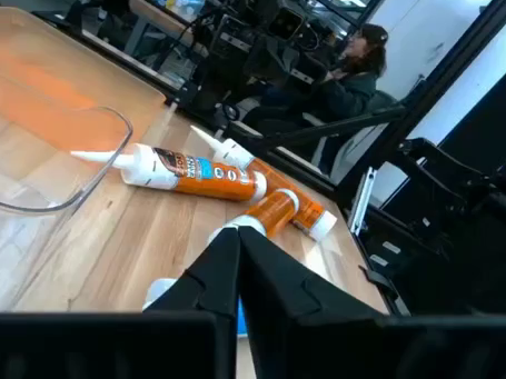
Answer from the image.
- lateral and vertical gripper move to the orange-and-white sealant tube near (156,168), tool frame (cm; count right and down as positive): [-7.2, 7.4]
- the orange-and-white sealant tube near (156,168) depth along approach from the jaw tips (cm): 30.8
